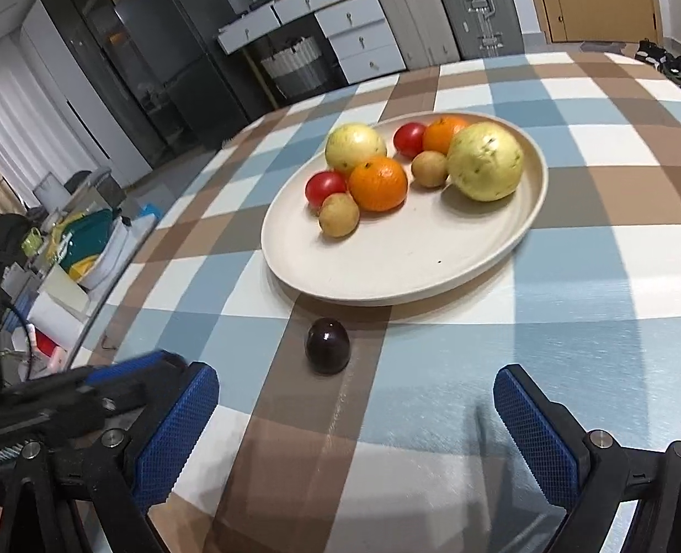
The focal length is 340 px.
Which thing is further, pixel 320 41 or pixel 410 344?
pixel 320 41

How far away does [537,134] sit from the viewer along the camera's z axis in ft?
0.766

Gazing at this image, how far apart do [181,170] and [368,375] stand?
9.136ft

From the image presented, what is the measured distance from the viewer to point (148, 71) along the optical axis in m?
2.112

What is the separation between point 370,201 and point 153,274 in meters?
0.268

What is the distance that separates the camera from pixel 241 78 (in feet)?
6.557

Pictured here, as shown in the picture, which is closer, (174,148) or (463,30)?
(463,30)

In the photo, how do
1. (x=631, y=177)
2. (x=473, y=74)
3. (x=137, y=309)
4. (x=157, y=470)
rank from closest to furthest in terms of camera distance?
(x=157, y=470)
(x=631, y=177)
(x=137, y=309)
(x=473, y=74)

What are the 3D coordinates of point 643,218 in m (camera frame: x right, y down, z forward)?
(0.186, -0.036, 0.143)

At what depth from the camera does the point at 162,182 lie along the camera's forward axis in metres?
2.522

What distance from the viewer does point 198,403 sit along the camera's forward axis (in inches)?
3.70

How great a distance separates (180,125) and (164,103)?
0.865 feet

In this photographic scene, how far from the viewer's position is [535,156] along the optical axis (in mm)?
181

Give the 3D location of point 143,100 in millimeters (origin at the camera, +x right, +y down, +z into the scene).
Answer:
(-1790, -1572, 2362)

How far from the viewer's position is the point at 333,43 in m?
1.614

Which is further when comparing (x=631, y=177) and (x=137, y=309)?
(x=137, y=309)

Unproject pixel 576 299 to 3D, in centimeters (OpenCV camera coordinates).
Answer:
(11.8, 1.2, 13.9)

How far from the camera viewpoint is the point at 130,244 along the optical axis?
2.482ft

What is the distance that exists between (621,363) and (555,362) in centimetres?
3.4

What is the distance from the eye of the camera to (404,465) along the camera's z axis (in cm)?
12.8

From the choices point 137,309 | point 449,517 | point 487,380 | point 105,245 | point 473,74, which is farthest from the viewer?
point 105,245

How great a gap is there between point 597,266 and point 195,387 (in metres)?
0.193

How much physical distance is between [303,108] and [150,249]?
13.02 inches
